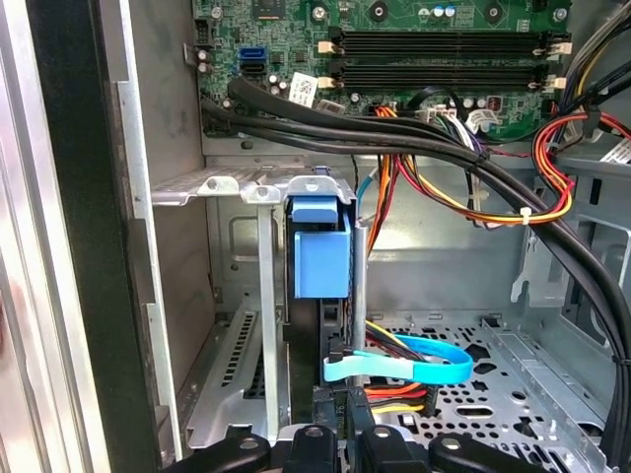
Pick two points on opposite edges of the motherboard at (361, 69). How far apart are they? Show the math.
Actual size ≈ 23.2 cm
Opposite edges: (199, 69), (559, 69)
Size in the image = 559 - 199 = 360 px
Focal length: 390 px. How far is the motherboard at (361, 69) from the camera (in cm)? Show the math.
Distance from the camera = focal length * actual size / size in the image = 390 * 23.2 / 360 = 25.1 cm
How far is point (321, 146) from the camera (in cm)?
20.4
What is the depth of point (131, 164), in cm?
12.9
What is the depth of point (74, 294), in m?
0.135
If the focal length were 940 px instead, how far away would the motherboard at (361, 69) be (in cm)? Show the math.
Distance from the camera = focal length * actual size / size in the image = 940 * 23.2 / 360 = 60.6 cm
